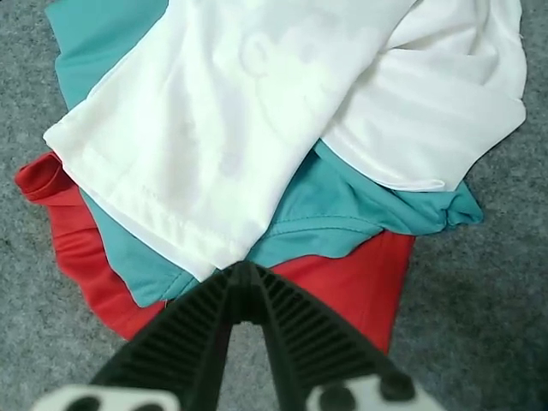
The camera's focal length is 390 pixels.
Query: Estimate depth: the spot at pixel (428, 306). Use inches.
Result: Roughly 9.2 inches.
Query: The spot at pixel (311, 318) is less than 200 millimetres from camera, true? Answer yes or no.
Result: Yes.
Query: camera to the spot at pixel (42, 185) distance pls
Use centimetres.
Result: Roughly 26.2 centimetres.
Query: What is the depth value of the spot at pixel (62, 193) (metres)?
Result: Roughly 0.269 metres.
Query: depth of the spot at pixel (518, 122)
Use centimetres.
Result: Roughly 23.3 centimetres.
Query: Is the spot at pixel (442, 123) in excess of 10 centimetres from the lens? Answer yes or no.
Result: Yes.
